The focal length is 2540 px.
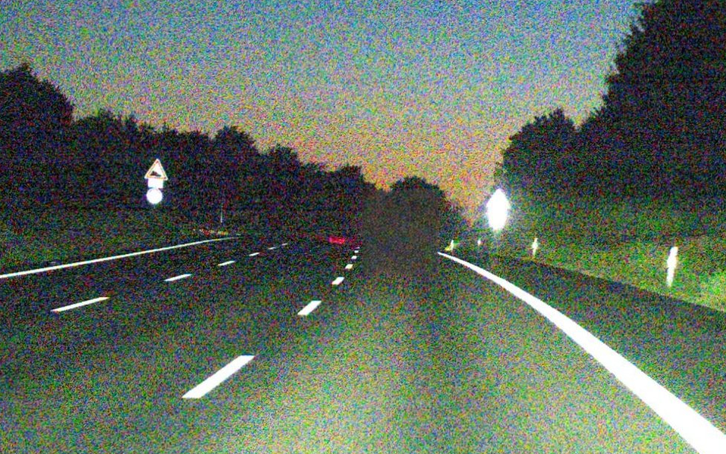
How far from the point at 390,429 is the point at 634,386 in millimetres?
5121

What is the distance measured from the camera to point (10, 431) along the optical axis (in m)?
17.7

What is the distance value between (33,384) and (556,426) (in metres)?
5.83

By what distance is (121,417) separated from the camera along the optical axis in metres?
18.7

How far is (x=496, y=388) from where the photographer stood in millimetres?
22164

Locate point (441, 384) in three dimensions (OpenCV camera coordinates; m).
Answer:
(0.70, 1.40, 22.79)

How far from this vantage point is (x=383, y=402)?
20659mm

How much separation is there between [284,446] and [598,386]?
665 cm

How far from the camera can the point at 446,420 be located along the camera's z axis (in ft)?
62.2

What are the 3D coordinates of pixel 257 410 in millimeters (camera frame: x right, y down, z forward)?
(-823, 1414, 19824)

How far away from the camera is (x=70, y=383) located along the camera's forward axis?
22.7m

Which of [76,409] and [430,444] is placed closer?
[430,444]

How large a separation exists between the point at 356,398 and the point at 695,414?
3.07 metres

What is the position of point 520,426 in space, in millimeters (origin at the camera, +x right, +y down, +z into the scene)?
(1145, 1436, 18449)

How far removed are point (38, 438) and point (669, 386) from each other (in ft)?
24.2

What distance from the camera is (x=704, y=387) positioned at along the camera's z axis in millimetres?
22705

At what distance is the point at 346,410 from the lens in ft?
65.0

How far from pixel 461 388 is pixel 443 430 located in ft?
13.5

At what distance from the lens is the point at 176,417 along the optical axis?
1884 centimetres
